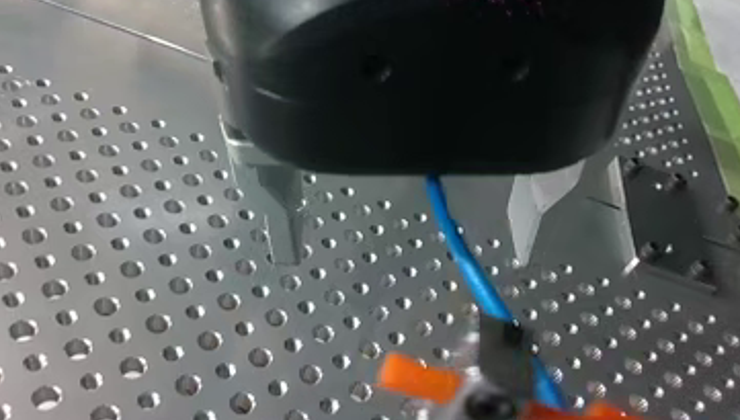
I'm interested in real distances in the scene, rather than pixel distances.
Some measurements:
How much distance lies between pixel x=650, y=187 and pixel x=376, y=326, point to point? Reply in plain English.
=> Roughly 0.228 metres in a straight line.
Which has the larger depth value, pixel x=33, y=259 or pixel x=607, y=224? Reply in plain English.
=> Farther: pixel x=607, y=224
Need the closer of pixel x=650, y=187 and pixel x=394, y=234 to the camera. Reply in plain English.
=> That would be pixel x=394, y=234.
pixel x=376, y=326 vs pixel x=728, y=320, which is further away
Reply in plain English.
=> Pixel x=728, y=320 is deeper.
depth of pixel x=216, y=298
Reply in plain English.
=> About 0.249 metres.
